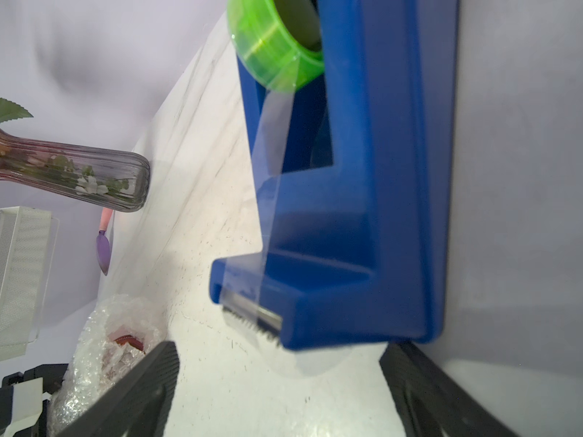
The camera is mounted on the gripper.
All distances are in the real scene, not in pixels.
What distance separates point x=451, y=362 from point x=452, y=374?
0.4 cm.
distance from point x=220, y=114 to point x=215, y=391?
23.5 cm.
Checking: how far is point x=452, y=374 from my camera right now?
8.6 cm.
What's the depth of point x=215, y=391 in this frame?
18.9 cm.
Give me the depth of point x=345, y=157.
6.8 cm.
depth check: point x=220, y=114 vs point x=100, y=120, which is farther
Point x=100, y=120.
